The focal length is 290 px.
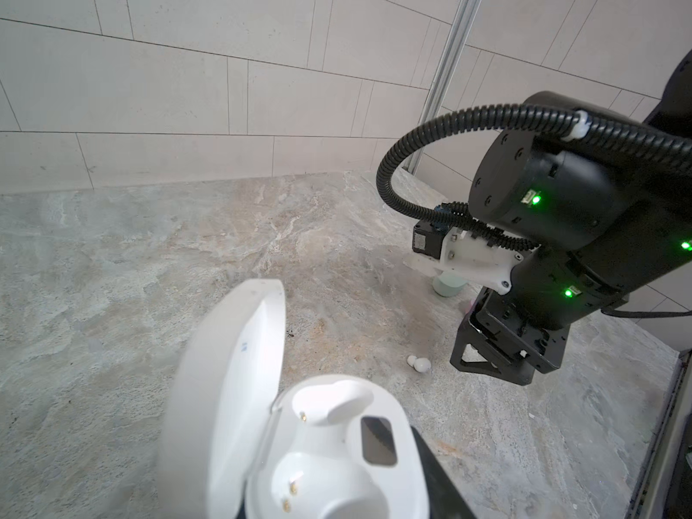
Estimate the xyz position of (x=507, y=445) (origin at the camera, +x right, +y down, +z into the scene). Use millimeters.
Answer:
(161, 174, 287)

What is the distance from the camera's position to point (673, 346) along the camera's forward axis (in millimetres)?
566

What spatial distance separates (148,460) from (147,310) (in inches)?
5.58

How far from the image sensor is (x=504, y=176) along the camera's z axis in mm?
178

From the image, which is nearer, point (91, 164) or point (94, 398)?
point (94, 398)

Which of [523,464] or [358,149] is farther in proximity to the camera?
[358,149]

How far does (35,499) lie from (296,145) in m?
0.65

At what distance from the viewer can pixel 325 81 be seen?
0.64 m

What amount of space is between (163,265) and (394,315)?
29.6 centimetres

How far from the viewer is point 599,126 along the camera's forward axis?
0.474 ft

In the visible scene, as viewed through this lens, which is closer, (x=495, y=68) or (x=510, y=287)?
(x=510, y=287)

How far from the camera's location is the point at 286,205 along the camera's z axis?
534mm

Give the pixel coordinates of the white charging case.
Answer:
[318,449]

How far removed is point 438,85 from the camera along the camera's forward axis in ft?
2.67

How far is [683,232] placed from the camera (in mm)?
161

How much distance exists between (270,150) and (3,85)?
394 millimetres

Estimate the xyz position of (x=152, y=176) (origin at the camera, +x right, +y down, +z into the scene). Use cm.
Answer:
(-36.4, -14.6, 54.3)

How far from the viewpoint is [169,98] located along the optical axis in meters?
0.50
